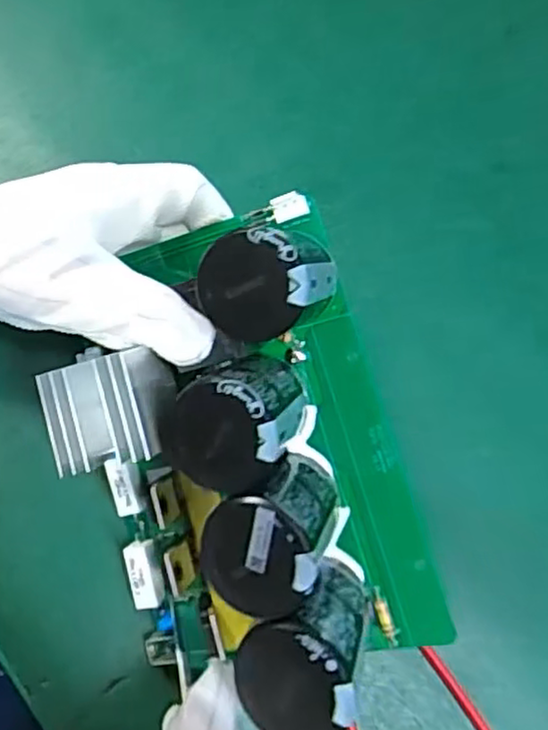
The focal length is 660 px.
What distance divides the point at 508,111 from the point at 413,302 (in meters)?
0.125

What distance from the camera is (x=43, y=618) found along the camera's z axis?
0.284 meters

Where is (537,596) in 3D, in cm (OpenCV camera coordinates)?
(10.2, 8.7, 31.7)

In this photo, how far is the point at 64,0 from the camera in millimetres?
337

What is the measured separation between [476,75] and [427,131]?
0.158 ft

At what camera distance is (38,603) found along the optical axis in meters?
0.285

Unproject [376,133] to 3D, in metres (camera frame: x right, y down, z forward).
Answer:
(0.054, -0.124, 0.344)

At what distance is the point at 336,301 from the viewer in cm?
24.9

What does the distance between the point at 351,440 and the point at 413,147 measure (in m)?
0.171

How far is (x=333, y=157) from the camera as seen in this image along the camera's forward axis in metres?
0.339

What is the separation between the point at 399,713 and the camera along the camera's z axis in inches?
11.81

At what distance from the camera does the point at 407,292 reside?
0.332 meters

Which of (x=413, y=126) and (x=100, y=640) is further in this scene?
(x=413, y=126)

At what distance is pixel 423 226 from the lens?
340 mm

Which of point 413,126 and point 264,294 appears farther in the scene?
point 413,126

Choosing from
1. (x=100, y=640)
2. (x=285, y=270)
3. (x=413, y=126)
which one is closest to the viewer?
(x=285, y=270)

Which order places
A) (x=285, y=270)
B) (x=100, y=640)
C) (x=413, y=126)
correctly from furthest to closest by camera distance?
(x=413, y=126) > (x=100, y=640) > (x=285, y=270)

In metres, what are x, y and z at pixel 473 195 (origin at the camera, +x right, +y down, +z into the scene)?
(0.099, -0.090, 0.346)

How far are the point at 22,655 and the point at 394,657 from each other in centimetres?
14.6

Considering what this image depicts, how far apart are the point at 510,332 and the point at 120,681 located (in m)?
0.226

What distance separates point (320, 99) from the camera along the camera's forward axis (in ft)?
1.122

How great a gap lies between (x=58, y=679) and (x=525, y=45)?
388mm
